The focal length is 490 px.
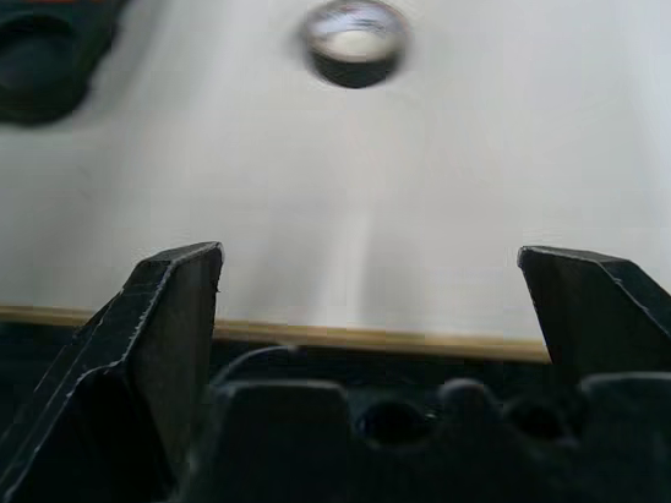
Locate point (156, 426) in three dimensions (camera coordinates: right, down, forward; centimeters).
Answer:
(-2.3, 2.2, 6.2)

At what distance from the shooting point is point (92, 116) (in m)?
0.23

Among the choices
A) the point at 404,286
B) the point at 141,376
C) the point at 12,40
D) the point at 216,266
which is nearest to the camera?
the point at 141,376

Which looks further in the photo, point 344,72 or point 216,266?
point 344,72

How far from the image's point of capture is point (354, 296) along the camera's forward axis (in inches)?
7.41

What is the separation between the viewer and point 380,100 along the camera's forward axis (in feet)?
0.75

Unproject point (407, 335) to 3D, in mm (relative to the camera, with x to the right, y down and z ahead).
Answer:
(26, 31, 180)

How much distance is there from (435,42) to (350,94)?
0.05 m

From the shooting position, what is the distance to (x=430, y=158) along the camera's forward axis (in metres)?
0.21

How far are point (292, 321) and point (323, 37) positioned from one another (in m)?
0.14

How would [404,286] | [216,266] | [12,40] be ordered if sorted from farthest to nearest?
[12,40], [404,286], [216,266]

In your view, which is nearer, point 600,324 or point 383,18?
point 600,324

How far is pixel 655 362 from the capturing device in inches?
2.48

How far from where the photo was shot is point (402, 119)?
0.731 ft

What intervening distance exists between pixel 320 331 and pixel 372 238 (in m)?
0.04

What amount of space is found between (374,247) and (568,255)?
11.5 cm

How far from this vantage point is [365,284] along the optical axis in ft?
0.62

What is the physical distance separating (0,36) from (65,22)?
0.107ft

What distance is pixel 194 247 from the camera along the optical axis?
10.1 centimetres

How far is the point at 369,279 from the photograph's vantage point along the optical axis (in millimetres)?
191

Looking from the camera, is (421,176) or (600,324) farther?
(421,176)

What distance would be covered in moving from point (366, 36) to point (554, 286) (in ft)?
0.61

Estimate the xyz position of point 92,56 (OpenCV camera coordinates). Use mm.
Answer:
(-118, -94, 234)
